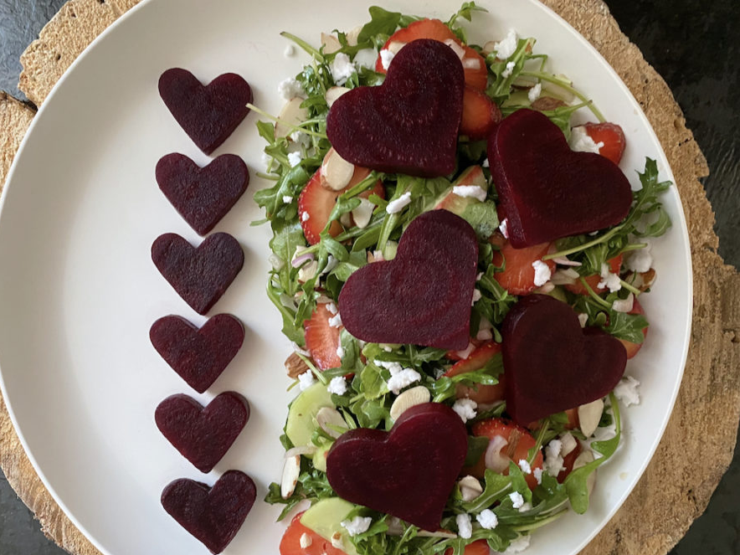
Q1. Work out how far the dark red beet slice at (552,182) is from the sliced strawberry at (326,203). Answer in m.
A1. They're about 0.082 meters apart.

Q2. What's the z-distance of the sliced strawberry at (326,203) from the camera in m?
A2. About 0.295 meters.

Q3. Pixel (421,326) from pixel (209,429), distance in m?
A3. About 0.101 meters, straight-line.

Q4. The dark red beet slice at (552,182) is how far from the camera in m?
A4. The camera is 0.276 meters from the dark red beet slice at (552,182).

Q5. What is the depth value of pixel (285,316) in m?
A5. 0.310 meters from the camera.

